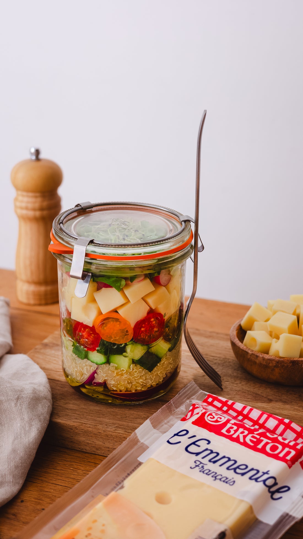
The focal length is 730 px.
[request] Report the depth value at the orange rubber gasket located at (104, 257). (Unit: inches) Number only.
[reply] 19.2
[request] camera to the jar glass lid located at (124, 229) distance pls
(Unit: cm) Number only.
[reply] 53.0
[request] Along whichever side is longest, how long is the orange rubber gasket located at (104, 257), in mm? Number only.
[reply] 93
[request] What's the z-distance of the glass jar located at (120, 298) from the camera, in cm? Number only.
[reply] 49.5
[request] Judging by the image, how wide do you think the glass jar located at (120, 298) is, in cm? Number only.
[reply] 8.7
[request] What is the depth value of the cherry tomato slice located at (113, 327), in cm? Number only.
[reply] 50.1
